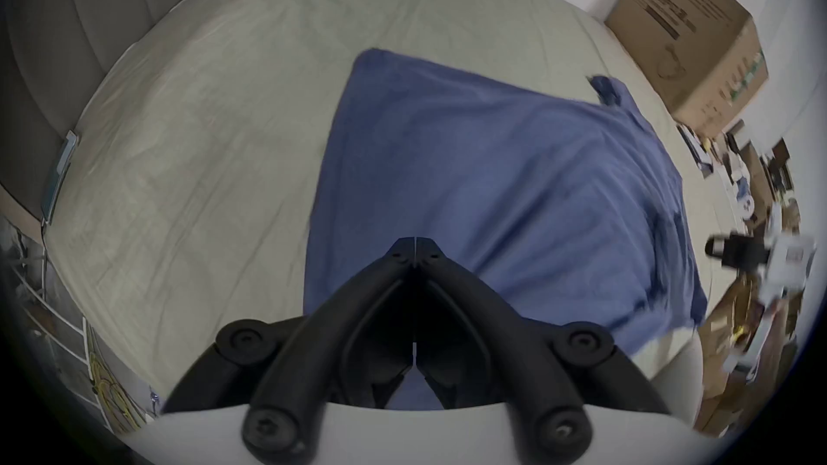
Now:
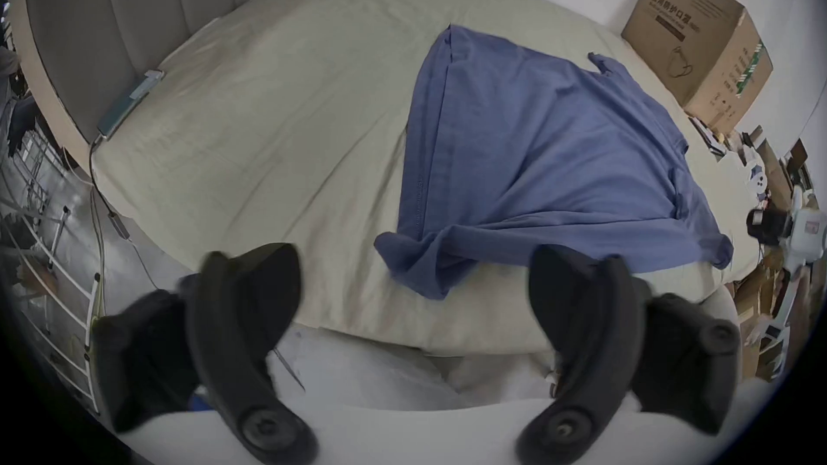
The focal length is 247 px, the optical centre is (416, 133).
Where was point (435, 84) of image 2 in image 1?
[348, 155]
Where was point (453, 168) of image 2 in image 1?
hidden
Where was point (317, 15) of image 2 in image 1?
[223, 35]
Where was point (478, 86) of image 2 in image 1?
[413, 153]
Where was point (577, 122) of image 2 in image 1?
[553, 192]
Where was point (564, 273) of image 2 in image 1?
on the gripper
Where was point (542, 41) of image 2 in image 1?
[515, 46]
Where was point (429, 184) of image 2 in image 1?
hidden
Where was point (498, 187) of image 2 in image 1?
hidden
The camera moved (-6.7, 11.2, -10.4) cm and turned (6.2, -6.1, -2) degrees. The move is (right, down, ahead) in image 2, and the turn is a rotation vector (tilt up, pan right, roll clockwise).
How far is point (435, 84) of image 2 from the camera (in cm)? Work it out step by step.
Match in image 1: (348, 155)
Lens distortion: small
Corrected for the turn = (348, 155) rotated by (-6.2, 6.1, 2) degrees = (374, 180)
Shift in y = 180 − 84 = 96 px
Pixels from centre = 180 − 133 = 47 px
Depth = (focal length × move down − pixels from centre × move ahead) / shift = (247 × 11.2 − 47 × (-10.4)) / 96 = (2766.4 − (-488.8)) / 96 = 3255.2 / 96 = 33.9 cm
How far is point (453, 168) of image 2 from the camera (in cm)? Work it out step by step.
Match in image 1: hidden, so can't triangulate
Depth by eye ≈ 24.5 cm
